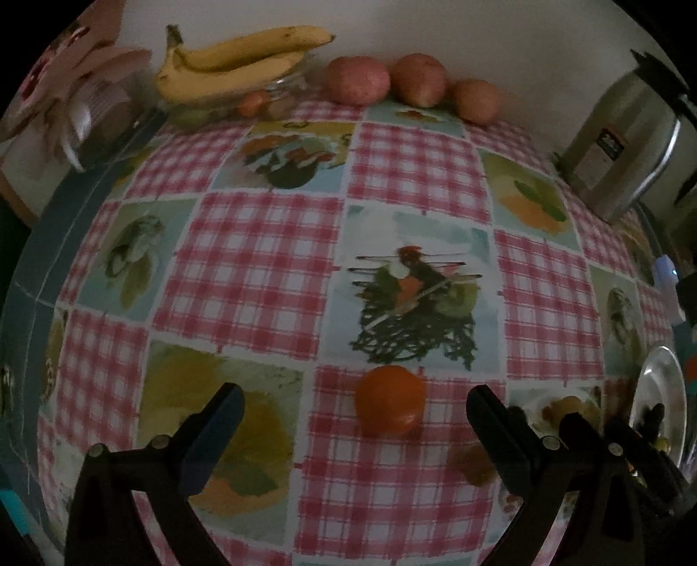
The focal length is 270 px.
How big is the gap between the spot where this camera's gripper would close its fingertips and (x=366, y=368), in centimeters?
2.6

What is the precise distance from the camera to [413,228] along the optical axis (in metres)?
0.193

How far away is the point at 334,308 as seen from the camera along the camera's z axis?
0.168m

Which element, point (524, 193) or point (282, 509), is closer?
point (282, 509)

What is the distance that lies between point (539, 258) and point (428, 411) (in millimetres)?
167

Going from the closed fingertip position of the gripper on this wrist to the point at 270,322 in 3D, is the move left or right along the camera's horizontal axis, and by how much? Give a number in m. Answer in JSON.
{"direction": "left", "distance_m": 0.051}

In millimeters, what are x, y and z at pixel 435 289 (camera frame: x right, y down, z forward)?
(56, -11, 176)

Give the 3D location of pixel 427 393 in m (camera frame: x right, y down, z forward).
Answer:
(0.045, 0.053, 0.151)

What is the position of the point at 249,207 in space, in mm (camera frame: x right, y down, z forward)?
(-83, -79, 193)

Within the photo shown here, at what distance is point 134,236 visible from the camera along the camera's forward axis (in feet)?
0.591

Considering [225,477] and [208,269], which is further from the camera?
[208,269]

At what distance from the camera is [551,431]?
0.142 metres

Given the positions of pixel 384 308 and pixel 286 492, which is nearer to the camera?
pixel 286 492

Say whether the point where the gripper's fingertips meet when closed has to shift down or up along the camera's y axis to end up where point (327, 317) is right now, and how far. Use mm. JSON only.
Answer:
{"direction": "up", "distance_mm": 28}

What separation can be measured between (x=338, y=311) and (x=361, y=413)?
0.221 feet

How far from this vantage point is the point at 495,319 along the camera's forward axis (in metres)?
0.170

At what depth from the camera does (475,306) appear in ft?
0.567

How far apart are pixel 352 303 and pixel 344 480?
0.109 m

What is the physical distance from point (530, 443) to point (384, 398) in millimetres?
71

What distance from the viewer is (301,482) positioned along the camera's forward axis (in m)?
0.129

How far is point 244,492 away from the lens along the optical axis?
122 millimetres

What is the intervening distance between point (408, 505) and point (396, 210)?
20.7 centimetres

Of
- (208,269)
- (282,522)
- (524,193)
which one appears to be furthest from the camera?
(524,193)

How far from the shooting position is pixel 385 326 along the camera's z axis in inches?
6.50

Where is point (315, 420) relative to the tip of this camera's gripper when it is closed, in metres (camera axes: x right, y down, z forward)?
(-0.021, 0.031, 0.013)

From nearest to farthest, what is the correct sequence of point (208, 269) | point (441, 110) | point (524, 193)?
point (208, 269), point (524, 193), point (441, 110)
